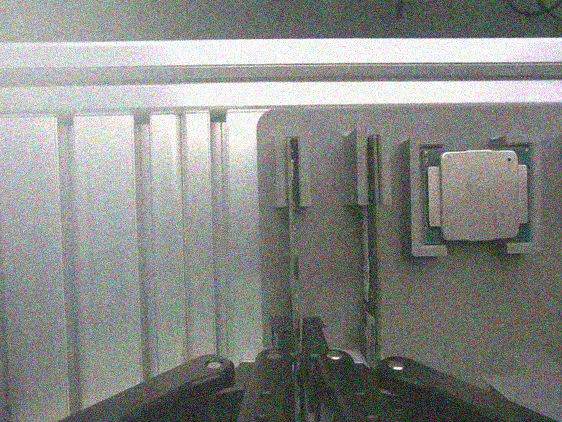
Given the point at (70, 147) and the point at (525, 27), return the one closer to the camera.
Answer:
the point at (70, 147)
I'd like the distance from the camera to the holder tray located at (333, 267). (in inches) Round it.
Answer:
7 inches
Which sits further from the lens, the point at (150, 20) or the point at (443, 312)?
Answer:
the point at (150, 20)
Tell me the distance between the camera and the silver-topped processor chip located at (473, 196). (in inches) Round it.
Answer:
7 inches
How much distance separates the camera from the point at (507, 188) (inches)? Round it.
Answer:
7 inches
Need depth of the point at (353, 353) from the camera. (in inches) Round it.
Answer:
7 inches
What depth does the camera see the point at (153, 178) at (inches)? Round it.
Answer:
7 inches
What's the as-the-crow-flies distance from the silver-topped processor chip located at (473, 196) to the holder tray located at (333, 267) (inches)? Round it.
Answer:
3 inches
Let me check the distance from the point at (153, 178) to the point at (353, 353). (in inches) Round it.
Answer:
5 inches
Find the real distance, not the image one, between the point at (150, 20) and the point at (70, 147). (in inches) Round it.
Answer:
39 inches
